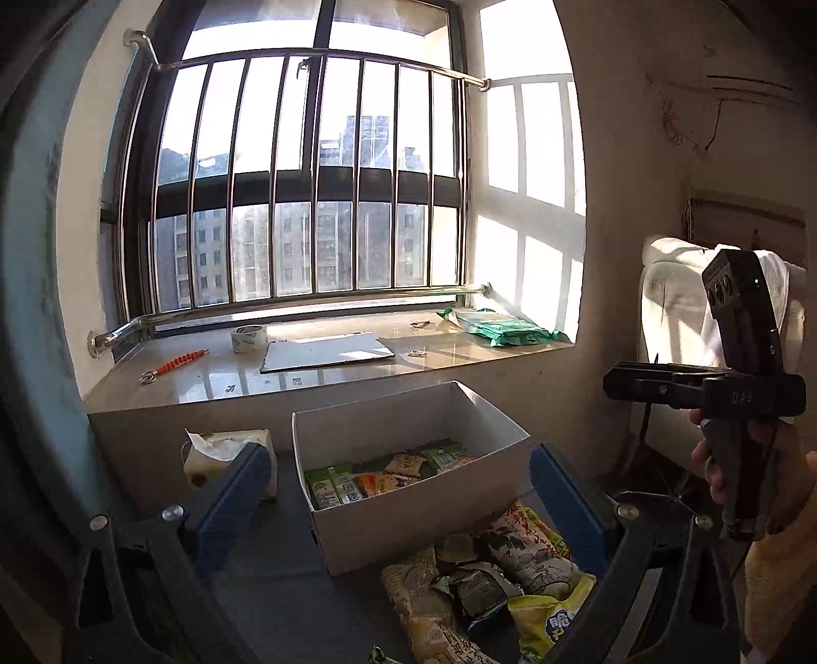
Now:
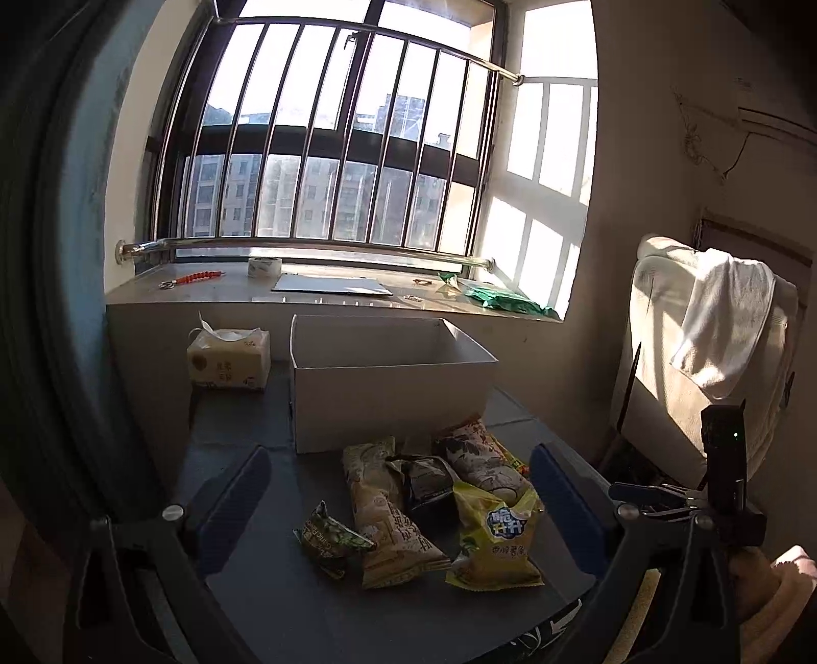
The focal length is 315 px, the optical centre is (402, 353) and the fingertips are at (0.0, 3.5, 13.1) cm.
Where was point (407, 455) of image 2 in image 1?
[449, 563]
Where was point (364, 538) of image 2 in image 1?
out of view
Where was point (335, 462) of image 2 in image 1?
[375, 582]
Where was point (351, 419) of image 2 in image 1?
[382, 538]
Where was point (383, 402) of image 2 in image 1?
[415, 515]
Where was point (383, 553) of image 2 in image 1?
out of view
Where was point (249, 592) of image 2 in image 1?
out of view
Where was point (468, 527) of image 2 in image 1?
[527, 639]
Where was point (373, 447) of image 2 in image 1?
[413, 568]
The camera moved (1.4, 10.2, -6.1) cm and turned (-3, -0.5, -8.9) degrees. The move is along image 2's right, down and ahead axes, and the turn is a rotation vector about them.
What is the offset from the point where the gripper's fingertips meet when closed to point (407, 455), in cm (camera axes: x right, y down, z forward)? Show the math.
Match in image 1: (449, 563)
Lens distortion: too large to triangulate
Estimated depth ≈ 36.7 cm
Right of the camera ≈ 0.6 cm
Down from the camera ≈ 12.3 cm
From the fingertips = (right, down, depth) - fingertips = (0.6, 12.3, 36.7) - (0.0, 3.5, 13.1) = (0.6, 8.8, 23.6) cm
Between the fingers? no
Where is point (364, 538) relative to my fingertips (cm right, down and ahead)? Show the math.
Match in image 1: out of view, so can't triangulate
Estimated depth ≈ 23.0 cm
Right of the camera ≈ -3.2 cm
Down from the camera ≈ 15.5 cm
From the fingertips = (right, down, depth) - fingertips = (-3.2, 15.5, 23.0) - (0.0, 3.5, 13.1) = (-3.2, 12.0, 9.9) cm
Between the fingers? no
